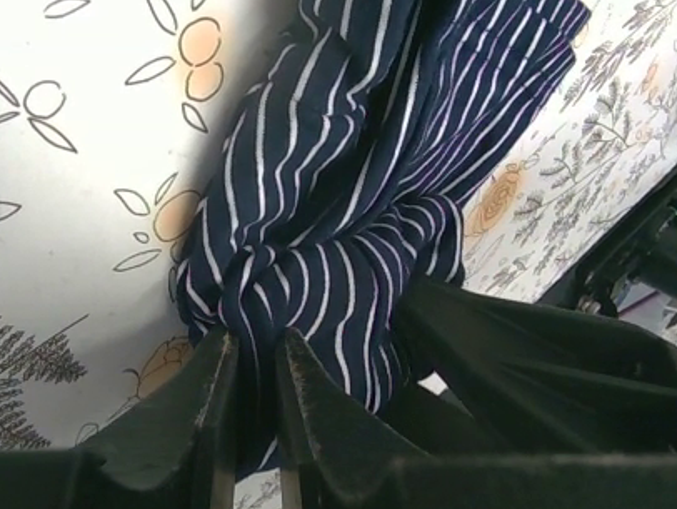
Query: camera to the underwear @ (384, 137) distance pls
Answer in metres. Reply in plain English.
Result: Roughly 0.147 metres from the viewpoint.
Query: Please tell me the depth of pixel (214, 357) as seen from the camera. Answer in metres. Reply in plain English.
Result: Roughly 0.116 metres.
Query: Please tell me whether pixel (359, 396) or pixel (154, 146) is farther from the camera. Reply in plain English.
Result: I think pixel (359, 396).
Query: Which one is closer to the lens, pixel (192, 134) or pixel (382, 377), in this image? Reply in plain English.
Result: Looks like pixel (192, 134).
Query: Depth-wise, which is further back, pixel (122, 459) or pixel (62, 34)? Reply in plain English.
Result: My answer is pixel (62, 34).
Query: Calculate the distance from the underwear @ (384, 137) to pixel (192, 134). Answer in metres. Reply in plain English.
Result: approx 0.043 metres
Query: How far would I have to move to get from pixel (122, 459) to pixel (62, 34) in a straight line in metres? Reply in plain English.
Result: I'd say 0.066 metres.
